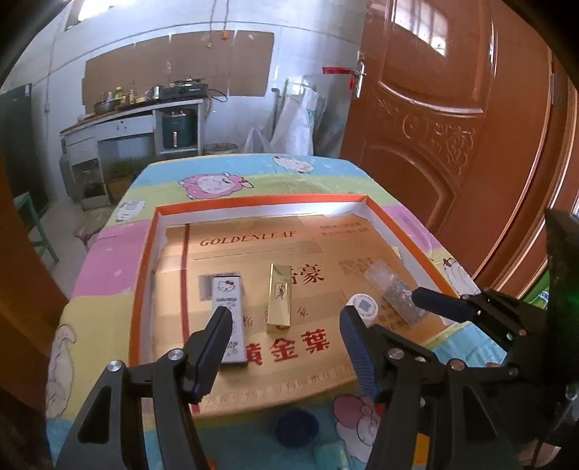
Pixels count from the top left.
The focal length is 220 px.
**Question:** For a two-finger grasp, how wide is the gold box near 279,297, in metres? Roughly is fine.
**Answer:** 0.02

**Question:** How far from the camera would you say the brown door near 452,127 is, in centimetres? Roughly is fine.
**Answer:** 42

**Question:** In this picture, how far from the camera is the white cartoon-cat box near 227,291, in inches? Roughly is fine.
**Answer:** 7

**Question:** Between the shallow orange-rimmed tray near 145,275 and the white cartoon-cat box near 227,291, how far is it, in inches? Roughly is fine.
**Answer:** 3

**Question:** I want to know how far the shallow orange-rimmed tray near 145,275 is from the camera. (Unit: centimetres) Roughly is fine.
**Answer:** 17

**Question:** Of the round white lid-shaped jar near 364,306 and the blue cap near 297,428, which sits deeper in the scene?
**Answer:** round white lid-shaped jar

